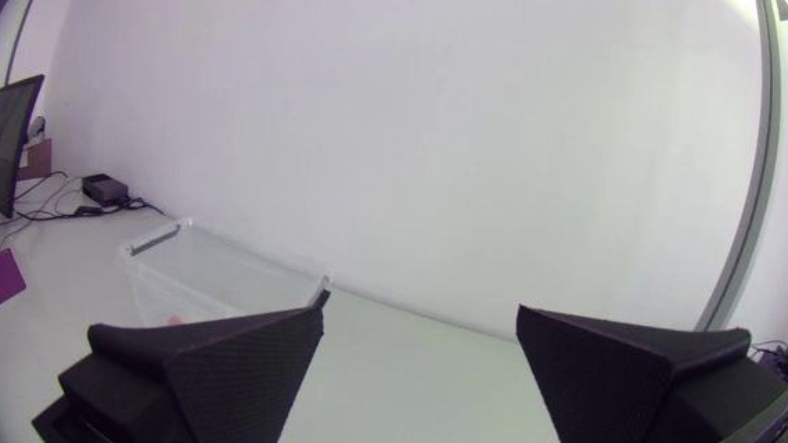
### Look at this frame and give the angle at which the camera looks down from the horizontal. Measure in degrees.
16

